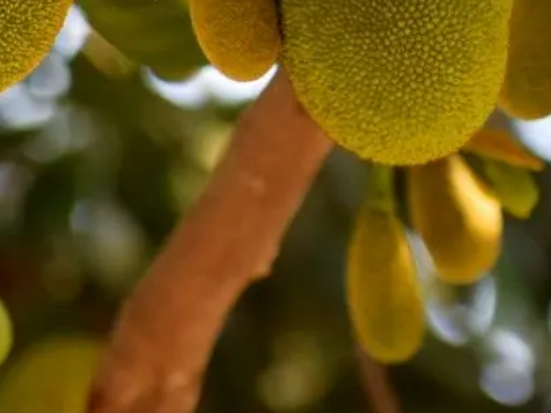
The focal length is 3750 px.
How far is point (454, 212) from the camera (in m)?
1.792
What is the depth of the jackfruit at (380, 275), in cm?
180.5
